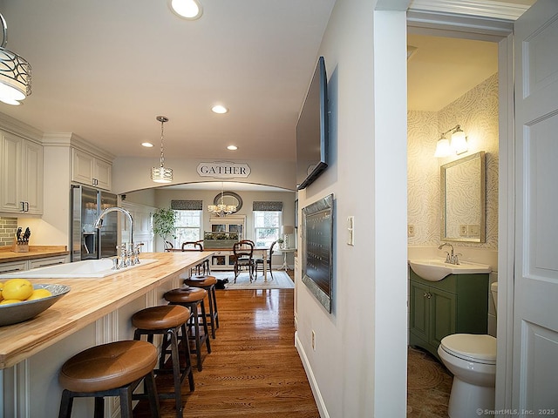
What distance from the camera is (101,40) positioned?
1873mm

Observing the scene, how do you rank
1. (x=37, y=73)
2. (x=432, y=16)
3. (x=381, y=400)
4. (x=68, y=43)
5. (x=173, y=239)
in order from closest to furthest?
(x=381, y=400) → (x=432, y=16) → (x=68, y=43) → (x=37, y=73) → (x=173, y=239)

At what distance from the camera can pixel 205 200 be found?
28.7 ft

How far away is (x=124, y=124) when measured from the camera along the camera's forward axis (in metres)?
3.42

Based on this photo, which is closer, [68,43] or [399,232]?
[399,232]

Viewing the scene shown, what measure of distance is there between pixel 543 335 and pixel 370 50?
4.26ft

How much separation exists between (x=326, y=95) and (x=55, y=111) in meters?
3.06

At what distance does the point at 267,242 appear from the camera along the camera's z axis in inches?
352

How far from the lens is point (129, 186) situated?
4957 mm

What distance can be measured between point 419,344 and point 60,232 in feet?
14.9

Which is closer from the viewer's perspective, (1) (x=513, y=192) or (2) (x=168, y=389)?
(1) (x=513, y=192)

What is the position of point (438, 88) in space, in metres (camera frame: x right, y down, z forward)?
(1.39, -1.05, 2.48)

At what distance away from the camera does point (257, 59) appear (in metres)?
2.10

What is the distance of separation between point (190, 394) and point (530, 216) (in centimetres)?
231

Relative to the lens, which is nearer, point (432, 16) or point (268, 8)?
point (432, 16)

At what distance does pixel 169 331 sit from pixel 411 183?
8.28 feet

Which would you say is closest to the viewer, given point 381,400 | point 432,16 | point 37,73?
point 381,400

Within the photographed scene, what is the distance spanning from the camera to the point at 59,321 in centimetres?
88

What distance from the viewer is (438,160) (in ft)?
9.50

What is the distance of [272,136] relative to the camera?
12.7ft

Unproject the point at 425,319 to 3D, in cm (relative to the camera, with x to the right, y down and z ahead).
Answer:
(131, 99, 255)

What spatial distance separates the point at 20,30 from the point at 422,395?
11.8 ft

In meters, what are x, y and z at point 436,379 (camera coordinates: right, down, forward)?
(1.22, 1.32, 2.21)
